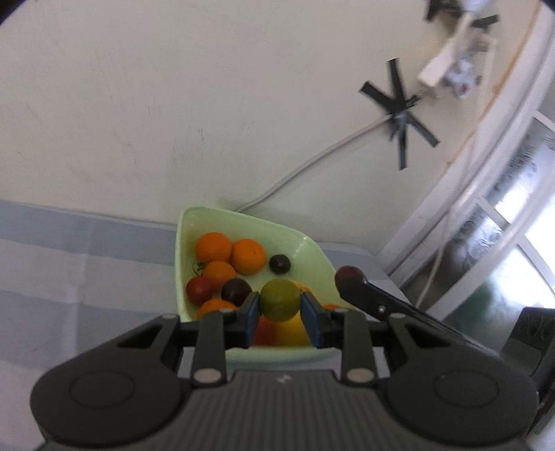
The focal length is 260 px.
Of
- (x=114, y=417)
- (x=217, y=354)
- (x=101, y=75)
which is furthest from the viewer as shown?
(x=101, y=75)

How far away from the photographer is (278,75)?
0.222 meters

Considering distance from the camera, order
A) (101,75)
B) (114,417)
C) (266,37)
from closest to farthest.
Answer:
(114,417), (101,75), (266,37)

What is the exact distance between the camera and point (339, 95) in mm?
264

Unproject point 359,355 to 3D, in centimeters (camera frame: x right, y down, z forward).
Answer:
(2.2, 3.4, 6.8)

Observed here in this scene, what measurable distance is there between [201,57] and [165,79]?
1.47 inches

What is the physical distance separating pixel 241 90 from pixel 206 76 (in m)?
0.038

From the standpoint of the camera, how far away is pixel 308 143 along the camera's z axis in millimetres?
298

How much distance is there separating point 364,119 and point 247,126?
15.7cm

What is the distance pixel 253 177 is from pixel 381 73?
211mm

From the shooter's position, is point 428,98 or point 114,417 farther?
point 428,98

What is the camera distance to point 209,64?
18.9 cm

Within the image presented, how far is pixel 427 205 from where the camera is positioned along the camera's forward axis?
0.505 m

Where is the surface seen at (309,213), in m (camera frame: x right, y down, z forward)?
(0.038, -0.038, 0.389)

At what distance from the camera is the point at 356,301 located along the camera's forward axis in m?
0.165

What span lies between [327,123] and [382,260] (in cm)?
39.5

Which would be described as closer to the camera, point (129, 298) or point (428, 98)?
point (129, 298)

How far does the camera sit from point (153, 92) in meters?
0.184

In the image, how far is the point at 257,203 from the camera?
12.94 inches

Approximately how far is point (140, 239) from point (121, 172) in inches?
2.93

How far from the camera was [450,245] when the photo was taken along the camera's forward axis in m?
0.503

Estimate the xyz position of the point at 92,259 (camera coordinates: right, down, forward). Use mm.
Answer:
(-178, 19, 190)

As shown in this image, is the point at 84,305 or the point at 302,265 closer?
the point at 84,305
